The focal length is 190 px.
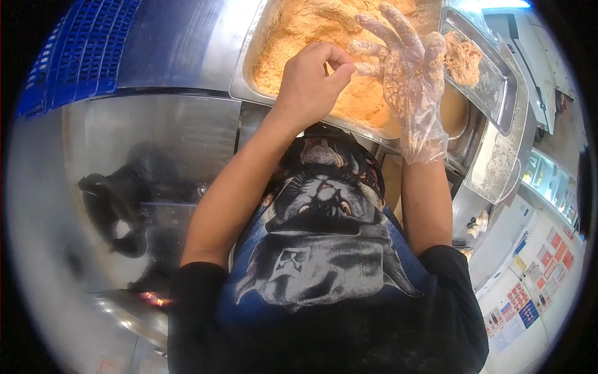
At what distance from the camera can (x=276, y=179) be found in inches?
13.56

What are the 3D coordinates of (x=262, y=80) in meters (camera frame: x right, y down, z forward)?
(-0.065, -0.199, 0.295)

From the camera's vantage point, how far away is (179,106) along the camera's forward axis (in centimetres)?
116.3

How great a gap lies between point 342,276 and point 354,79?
0.411 m

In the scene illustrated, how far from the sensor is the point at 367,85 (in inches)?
14.61

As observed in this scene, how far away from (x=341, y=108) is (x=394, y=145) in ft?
0.474

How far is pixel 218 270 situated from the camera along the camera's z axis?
0.227 meters

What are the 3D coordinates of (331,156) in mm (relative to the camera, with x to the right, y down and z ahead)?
(57, -63, 333)

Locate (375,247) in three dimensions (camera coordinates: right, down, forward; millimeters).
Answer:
(69, 50, 159)

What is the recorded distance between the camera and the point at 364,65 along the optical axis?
0.212 m

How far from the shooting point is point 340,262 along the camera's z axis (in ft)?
0.434

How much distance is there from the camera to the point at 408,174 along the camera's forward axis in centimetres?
26.2

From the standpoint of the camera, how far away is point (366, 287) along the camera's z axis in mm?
105

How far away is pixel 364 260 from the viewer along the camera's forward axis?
0.440 feet
